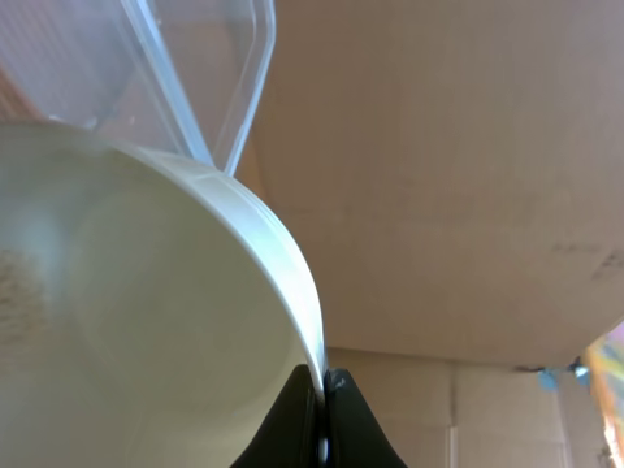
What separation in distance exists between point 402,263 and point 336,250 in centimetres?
14.0

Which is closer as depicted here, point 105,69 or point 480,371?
point 105,69

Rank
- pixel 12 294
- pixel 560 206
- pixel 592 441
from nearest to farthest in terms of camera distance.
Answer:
pixel 12 294 → pixel 560 206 → pixel 592 441

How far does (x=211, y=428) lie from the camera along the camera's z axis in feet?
0.411

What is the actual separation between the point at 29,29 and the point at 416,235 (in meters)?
0.675

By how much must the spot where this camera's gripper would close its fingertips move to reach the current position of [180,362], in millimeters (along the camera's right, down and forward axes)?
(-40, 4, 29)

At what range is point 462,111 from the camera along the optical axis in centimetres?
56.4

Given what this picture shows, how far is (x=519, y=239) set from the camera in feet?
2.471

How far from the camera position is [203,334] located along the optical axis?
0.121 metres

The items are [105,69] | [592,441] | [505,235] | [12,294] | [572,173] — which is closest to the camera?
[12,294]

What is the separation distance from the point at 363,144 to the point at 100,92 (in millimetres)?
421

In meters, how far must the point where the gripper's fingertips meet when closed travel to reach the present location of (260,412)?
0.037

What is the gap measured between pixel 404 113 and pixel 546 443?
973 mm

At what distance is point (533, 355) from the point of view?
110.3 centimetres

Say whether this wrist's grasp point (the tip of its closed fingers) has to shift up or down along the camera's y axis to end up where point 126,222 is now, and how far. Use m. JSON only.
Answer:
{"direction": "up", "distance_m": 0.037}

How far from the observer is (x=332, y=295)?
1.037 metres

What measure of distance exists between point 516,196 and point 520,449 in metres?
0.755

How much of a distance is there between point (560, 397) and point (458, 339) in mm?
321

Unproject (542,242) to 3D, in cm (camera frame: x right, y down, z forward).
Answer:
(41.4, 1.5, 74.5)

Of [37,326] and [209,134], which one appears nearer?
[37,326]

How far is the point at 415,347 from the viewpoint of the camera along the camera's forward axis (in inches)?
46.68

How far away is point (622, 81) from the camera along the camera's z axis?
1.613 feet

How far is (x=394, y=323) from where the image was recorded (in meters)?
1.090

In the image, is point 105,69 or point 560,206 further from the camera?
point 560,206

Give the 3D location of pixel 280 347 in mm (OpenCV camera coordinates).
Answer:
(-9, 31, 116)

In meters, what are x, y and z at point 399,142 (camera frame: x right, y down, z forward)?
(0.131, -0.136, 0.626)

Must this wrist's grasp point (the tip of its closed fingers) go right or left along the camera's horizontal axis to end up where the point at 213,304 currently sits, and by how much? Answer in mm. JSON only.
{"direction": "left", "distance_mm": 28}
